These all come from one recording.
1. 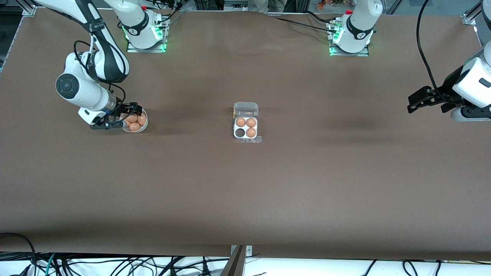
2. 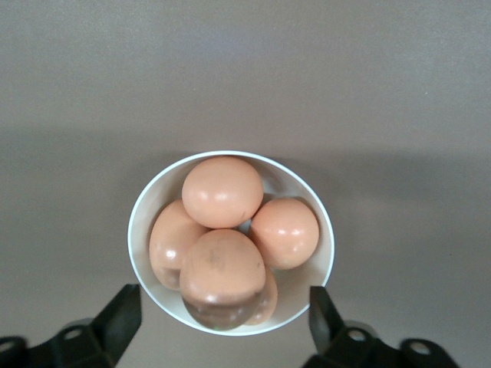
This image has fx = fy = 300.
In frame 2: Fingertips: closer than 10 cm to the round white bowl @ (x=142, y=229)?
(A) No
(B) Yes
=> (B) Yes
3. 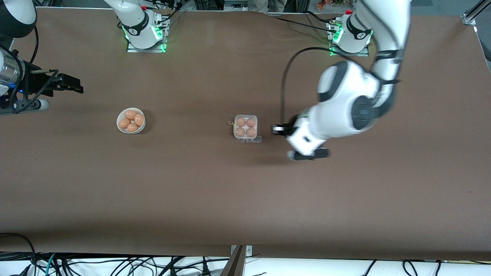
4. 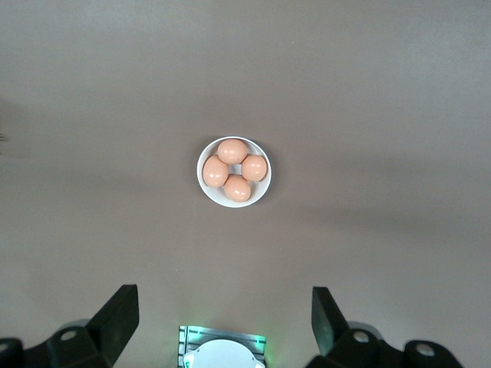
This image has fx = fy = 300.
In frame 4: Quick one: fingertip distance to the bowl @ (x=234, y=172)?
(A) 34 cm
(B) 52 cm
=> (A) 34 cm
